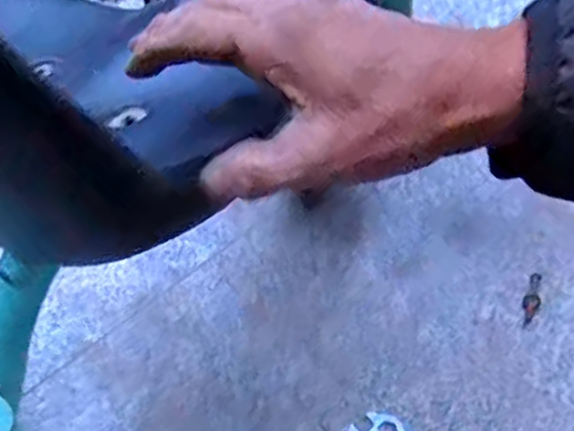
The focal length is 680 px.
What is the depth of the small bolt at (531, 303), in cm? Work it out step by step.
Endpoints: (531, 274), (530, 324)
True size ≈ 4.7 cm
Size in the image = sqrt((531 - 530)^2 + (324 - 274)^2) = 50 px
Distance from the camera = focal length * true size / size in the image = 680 * 4.7 / 50 = 63.9 cm
